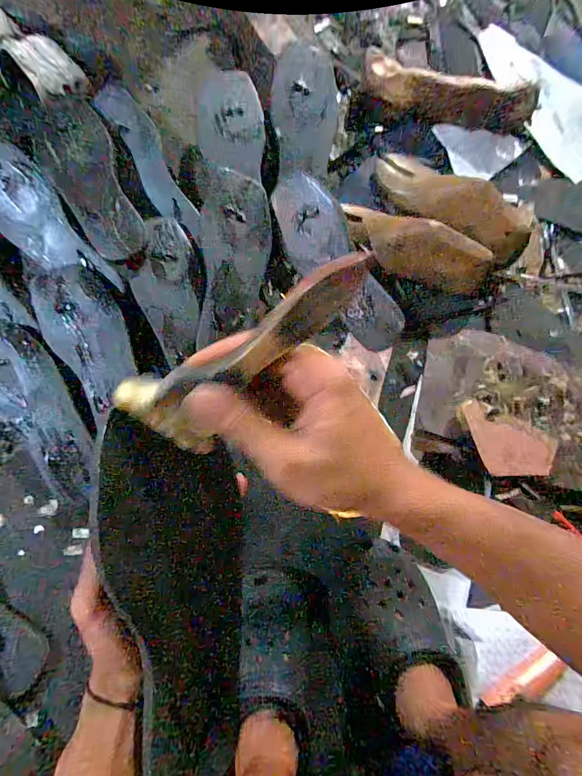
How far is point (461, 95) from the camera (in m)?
0.548
